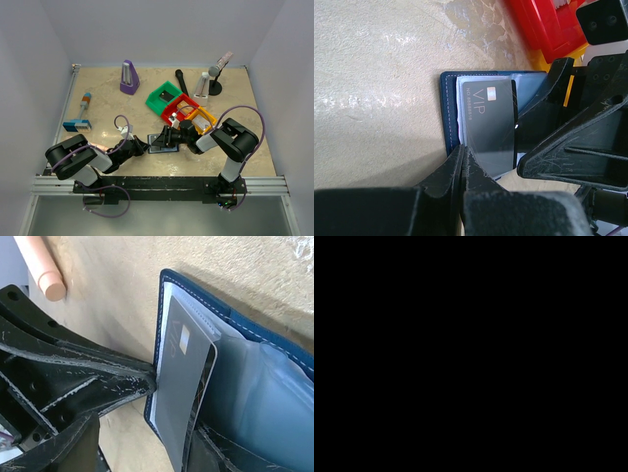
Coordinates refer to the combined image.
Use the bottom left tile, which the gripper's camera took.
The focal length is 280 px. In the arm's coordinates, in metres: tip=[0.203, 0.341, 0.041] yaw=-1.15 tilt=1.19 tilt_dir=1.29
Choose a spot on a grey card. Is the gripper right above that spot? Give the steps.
Grey card: at (186, 386)
Where the gripper would land: (163, 413)
Error right in the image ≈ 0.026 m
Error up in the image ≈ 0.021 m
Image right, in the arm's axes = (cos(yaw), sin(yaw)) = (cos(-1.15), sin(-1.15)) = (0.408, -0.913)
Image up, in the arm's axes = (-sin(yaw), cos(yaw)) = (0.913, 0.408)
Move = error right × image right + error up × image up = 0.026 × (0.408, -0.913) + 0.021 × (0.913, 0.408) = (0.030, -0.015) m
New position = tip + move = (0.203, 0.341) + (0.030, -0.015) = (0.233, 0.326) m
Length of the move = √(0.030² + (-0.015)²) = 0.034 m
Lined up (within 0.02 m)? 0.034 ≥ 0.02, so no
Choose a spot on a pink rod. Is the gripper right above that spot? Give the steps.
Pink rod: at (35, 249)
Where the gripper would land: (163, 413)
Error right in the image ≈ -0.265 m
Error up in the image ≈ 0.133 m
Image right, in the arm's axes = (cos(yaw), sin(yaw)) = (cos(-1.15), sin(-1.15)) = (0.408, -0.913)
Image up, in the arm's axes = (-sin(yaw), cos(yaw)) = (0.913, 0.408)
Move = error right × image right + error up × image up = -0.265 × (0.408, -0.913) + 0.133 × (0.913, 0.408) = (0.013, 0.296) m
New position = tip + move = (0.203, 0.341) + (0.013, 0.296) = (0.216, 0.637) m
Length of the move = √(0.013² + 0.296²) = 0.296 m
Lined up (within 0.02 m)? 0.296 ≥ 0.02, so no
